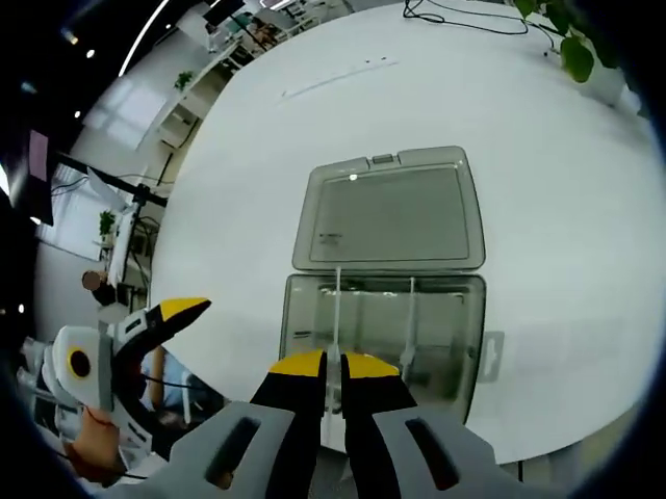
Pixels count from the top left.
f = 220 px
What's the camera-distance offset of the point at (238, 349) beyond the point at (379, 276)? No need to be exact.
around 11 cm
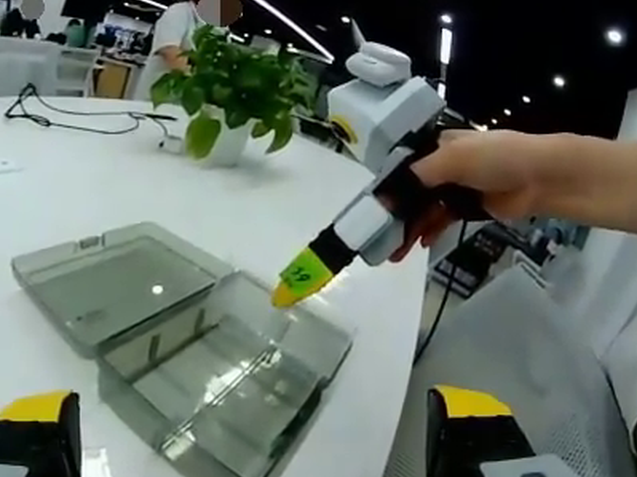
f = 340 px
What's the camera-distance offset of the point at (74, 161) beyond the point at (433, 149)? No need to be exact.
around 22 cm
